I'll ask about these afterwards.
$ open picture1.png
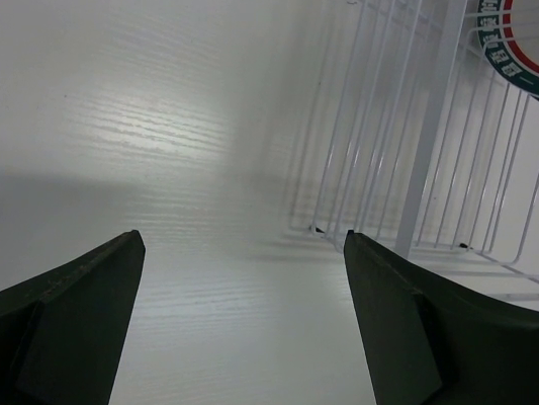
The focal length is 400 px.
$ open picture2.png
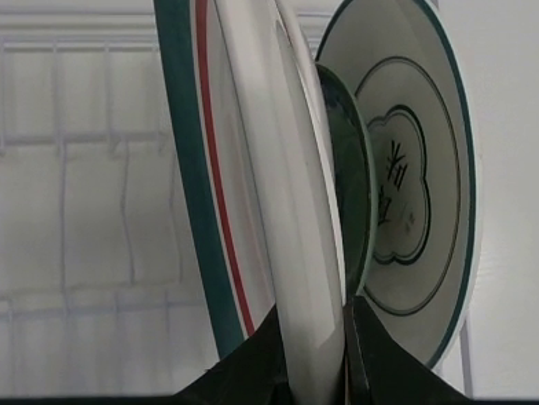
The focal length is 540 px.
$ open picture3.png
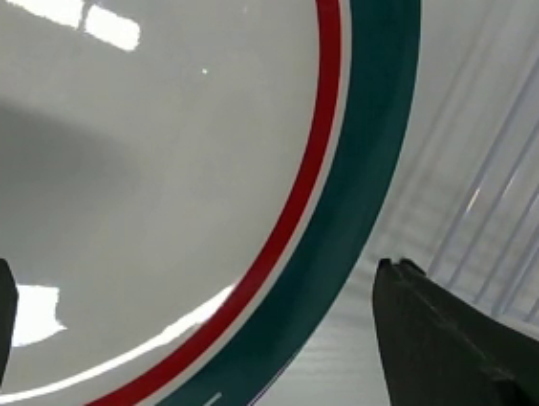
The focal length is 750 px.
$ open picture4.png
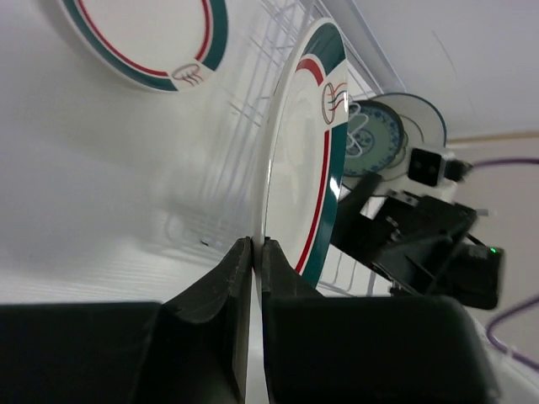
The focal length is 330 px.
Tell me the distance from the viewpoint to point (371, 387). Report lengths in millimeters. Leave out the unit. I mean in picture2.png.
80
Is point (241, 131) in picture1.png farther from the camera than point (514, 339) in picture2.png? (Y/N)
N
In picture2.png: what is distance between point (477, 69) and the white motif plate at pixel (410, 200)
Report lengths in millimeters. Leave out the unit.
202
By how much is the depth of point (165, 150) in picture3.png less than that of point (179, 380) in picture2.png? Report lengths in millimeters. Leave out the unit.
169
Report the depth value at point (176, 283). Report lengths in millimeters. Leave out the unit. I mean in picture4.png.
396
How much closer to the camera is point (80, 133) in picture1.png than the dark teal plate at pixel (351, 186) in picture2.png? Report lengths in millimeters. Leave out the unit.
38
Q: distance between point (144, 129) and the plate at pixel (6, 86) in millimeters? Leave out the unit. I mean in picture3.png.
39
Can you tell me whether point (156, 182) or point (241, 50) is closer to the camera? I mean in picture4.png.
point (156, 182)
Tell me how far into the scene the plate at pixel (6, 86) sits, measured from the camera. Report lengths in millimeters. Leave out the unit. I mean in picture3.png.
154
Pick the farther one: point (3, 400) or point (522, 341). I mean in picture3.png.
point (3, 400)
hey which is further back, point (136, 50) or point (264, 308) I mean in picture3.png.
point (264, 308)
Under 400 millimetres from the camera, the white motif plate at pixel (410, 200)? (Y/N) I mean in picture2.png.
Y
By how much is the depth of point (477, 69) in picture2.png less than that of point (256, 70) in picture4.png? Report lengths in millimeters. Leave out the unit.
83
